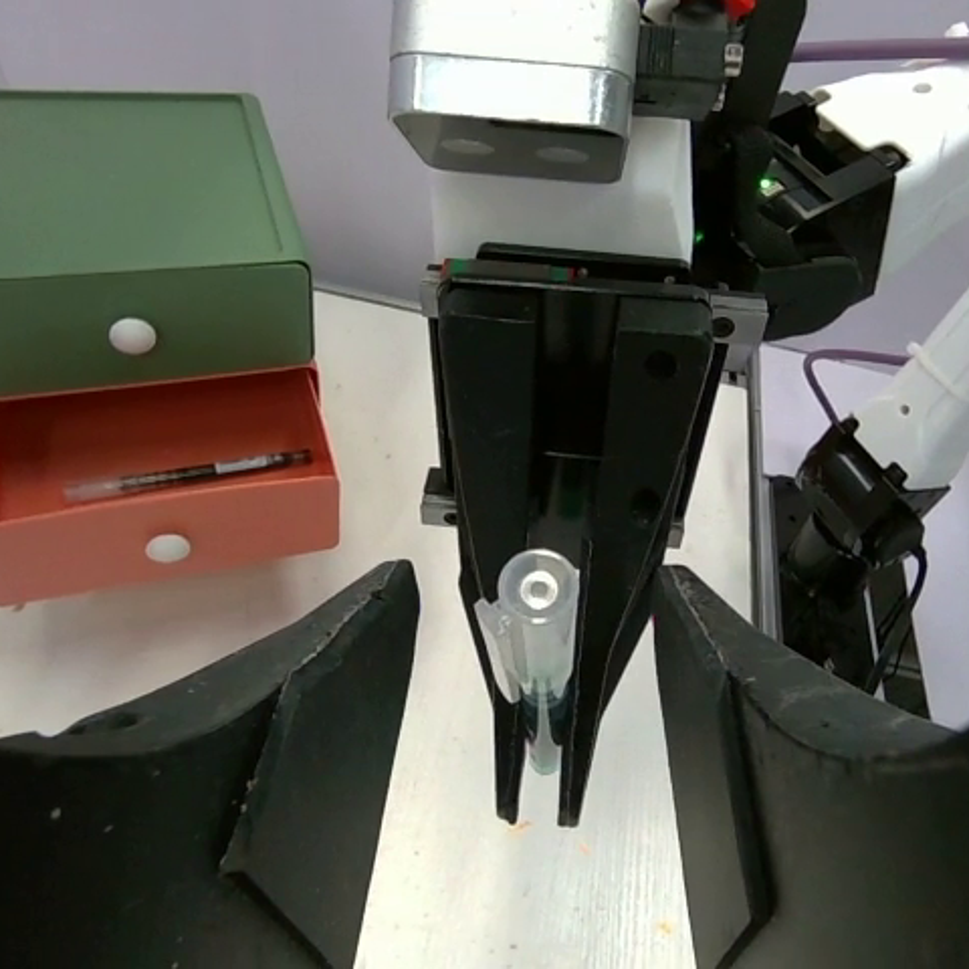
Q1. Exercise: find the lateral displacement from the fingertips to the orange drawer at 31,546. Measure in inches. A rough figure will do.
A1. 10 inches left, roughly.

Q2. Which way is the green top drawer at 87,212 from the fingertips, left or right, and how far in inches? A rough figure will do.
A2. I'd say 10 inches left.

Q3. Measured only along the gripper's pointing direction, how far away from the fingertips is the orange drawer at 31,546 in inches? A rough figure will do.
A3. 6 inches ahead.

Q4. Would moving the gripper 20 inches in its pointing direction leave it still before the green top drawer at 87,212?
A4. no

